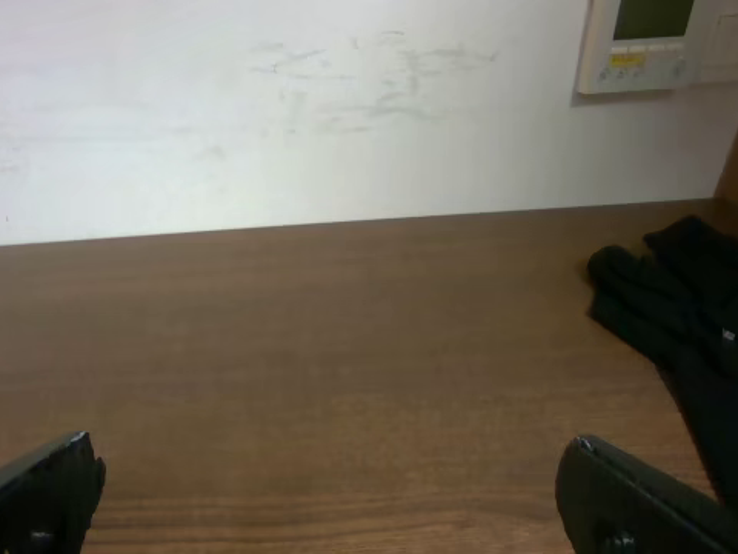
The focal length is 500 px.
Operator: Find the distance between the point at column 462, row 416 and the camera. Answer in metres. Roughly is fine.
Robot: 0.34 metres.
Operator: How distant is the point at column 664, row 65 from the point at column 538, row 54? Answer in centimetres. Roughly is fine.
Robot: 15 centimetres.
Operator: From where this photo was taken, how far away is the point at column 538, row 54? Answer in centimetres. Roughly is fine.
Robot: 57 centimetres.
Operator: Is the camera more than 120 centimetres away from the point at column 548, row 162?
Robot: No.
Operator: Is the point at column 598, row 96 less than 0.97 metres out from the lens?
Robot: Yes.
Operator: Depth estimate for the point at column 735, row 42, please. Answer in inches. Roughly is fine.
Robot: 23 inches.
